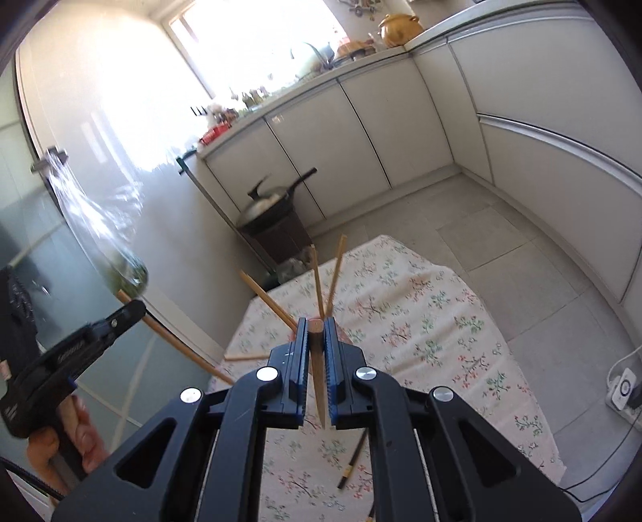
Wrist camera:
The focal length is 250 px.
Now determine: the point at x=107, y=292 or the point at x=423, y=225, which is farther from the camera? Looks like the point at x=423, y=225.
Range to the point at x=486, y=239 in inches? 30.5 inches.
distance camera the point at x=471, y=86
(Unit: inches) About 22.4 inches.
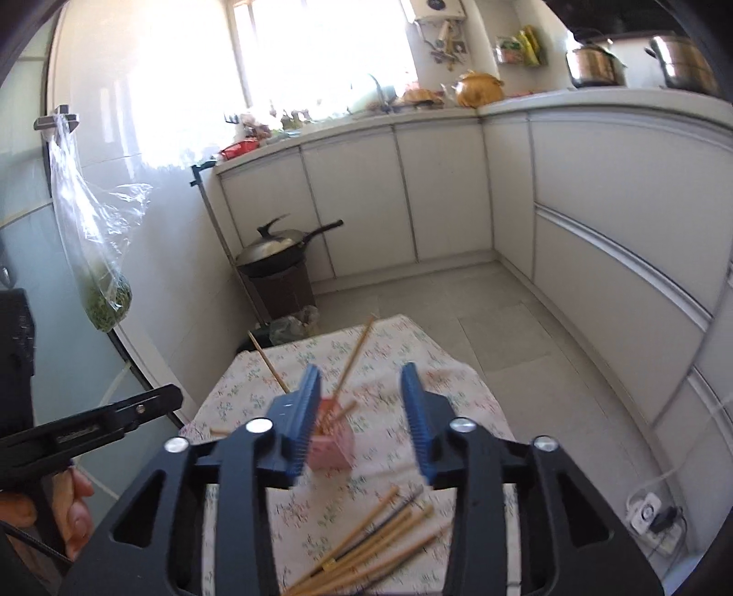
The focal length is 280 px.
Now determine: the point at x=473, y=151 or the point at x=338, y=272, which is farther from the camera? Looks like the point at x=338, y=272.
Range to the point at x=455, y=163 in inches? 43.2 inches.
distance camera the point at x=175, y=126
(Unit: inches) About 29.6 inches.
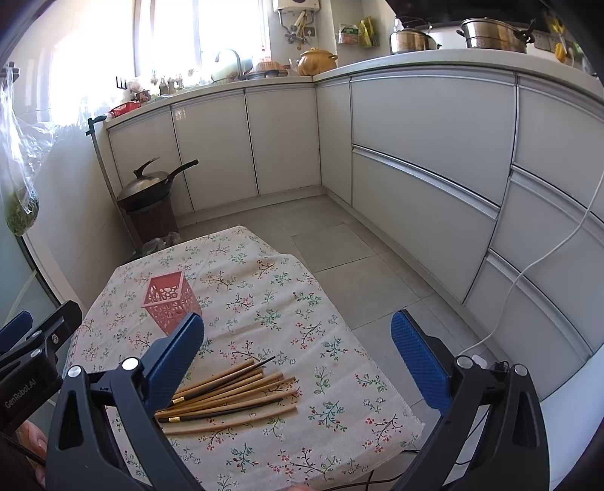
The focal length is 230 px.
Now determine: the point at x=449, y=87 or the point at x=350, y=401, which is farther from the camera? Looks like the point at x=449, y=87.
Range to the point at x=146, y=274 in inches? 20.8 inches.
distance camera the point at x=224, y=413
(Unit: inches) About 10.2 inches.
